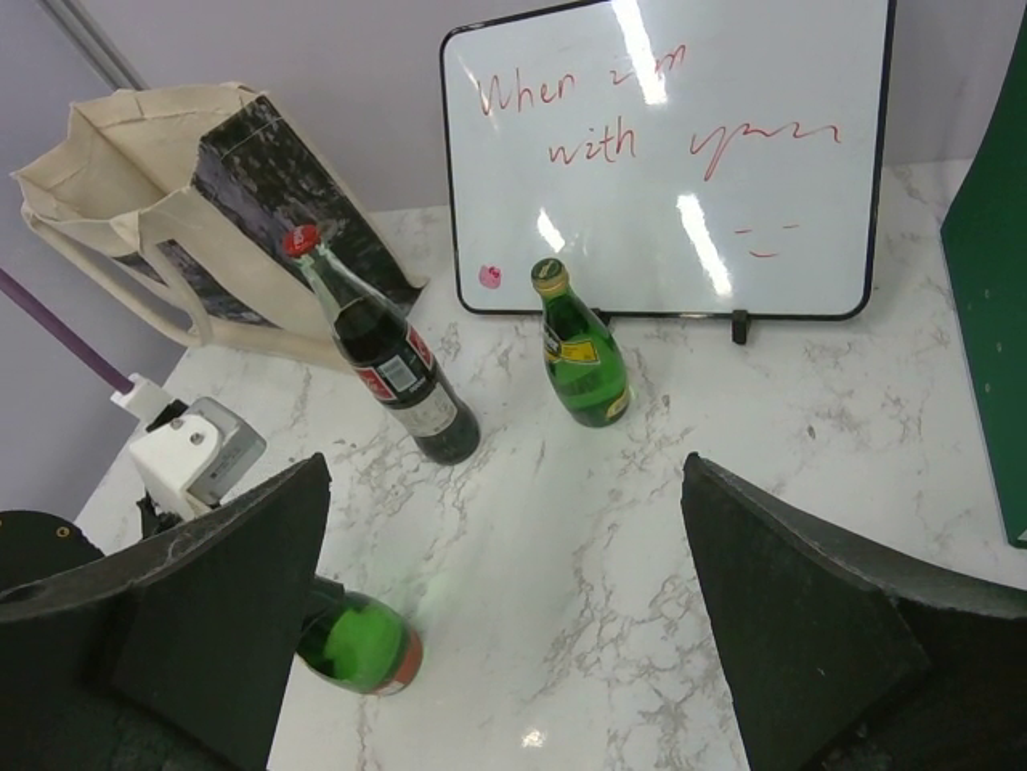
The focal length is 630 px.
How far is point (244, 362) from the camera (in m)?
0.84
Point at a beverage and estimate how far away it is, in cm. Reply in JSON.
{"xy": [355, 641], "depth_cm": 45.4}
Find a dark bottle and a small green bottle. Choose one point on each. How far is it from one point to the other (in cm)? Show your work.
Dark bottle: at (387, 352), depth ≈ 50.1 cm
Small green bottle: at (586, 368), depth ≈ 53.2 cm
Offset across the image ≈ 16.3 cm
Depth offset = 53.2 − 50.1 = 3.1 cm
Total distance = √(offset across the image² + depth offset²) = √(16.3² + 3.1²) = 16.6 cm
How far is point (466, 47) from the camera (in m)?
0.64
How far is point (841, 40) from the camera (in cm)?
50.3
